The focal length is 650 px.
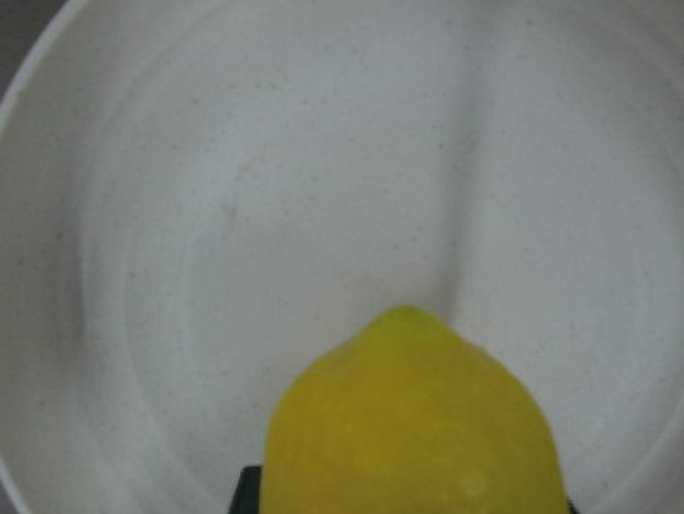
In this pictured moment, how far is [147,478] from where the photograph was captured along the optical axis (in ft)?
0.540

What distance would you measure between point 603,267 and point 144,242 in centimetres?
11.1

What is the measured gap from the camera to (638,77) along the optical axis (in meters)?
0.145

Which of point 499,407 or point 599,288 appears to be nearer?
point 499,407

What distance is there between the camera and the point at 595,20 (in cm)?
14.1

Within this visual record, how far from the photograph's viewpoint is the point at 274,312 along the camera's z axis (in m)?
0.161

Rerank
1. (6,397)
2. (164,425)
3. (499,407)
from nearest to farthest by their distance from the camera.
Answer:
(499,407) < (6,397) < (164,425)

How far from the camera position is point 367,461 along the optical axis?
0.108 meters

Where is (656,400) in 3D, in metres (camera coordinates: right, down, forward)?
(0.080, 0.036, 0.164)

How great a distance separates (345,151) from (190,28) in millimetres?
43

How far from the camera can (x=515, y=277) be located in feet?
0.521

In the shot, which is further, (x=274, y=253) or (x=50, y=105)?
(x=274, y=253)

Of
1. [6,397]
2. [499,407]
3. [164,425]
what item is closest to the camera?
[499,407]

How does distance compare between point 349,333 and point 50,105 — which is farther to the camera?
point 349,333

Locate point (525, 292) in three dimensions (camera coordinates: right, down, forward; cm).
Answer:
(4.5, 0.9, 16.0)

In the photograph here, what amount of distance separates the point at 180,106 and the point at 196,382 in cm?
6.8

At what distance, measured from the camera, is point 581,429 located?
16.7cm

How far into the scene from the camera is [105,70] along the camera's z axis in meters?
0.136

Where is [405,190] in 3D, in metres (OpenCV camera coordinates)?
(0.015, -0.016, 0.155)

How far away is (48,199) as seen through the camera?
0.472ft

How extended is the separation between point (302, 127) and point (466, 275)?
2.10 inches

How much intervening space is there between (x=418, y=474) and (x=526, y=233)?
0.073m

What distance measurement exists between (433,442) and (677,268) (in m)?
0.085
